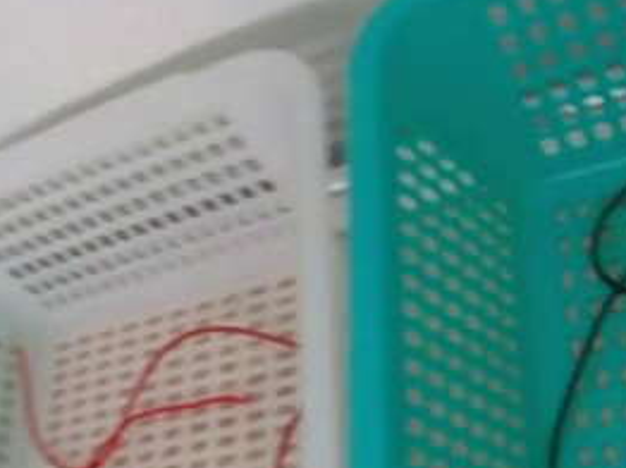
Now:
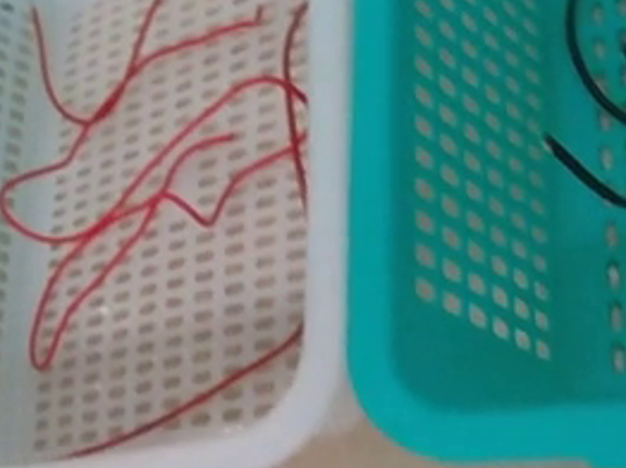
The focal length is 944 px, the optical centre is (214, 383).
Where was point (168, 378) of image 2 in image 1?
out of view
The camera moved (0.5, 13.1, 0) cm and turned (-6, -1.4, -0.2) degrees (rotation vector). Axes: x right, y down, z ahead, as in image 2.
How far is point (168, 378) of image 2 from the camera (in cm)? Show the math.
In image 1: out of view, so can't triangulate
Depth by eye: about 42.1 cm
